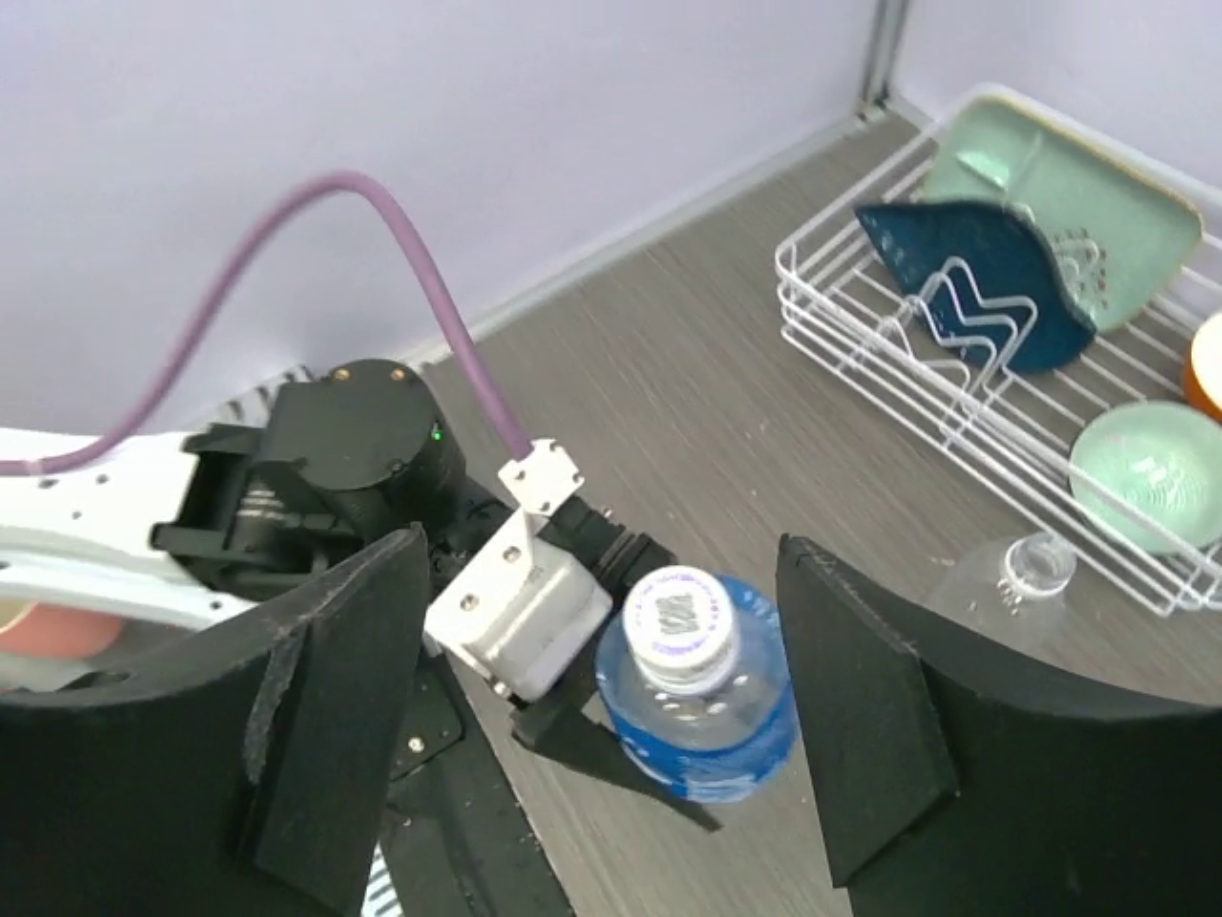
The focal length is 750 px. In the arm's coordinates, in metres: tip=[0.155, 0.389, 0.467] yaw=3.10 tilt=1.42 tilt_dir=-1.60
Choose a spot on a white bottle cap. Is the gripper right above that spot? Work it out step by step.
White bottle cap: pixel (680, 619)
Spot straight below the gripper: (630, 642)
Offset right in the image ≈ 0.014 m
Offset up in the image ≈ 0.005 m
Image right, in the arm's axes = (cos(yaw), sin(yaw)) = (cos(3.10), sin(3.10)) = (-0.999, 0.042)
Image up, in the arm's axes = (-sin(yaw), cos(yaw)) = (-0.042, -0.999)
Move = offset right × image right + offset up × image up = 0.014 × (-0.999, 0.042) + 0.005 × (-0.042, -0.999) = (-0.014, -0.004) m
New position = tip + move = (0.155, 0.389) + (-0.014, -0.004) = (0.141, 0.385) m
Length of the move = √((-0.014)² + (-0.004)²) = 0.015 m
Lined up (within 0.02 m)? 0.015 < 0.02, so yes
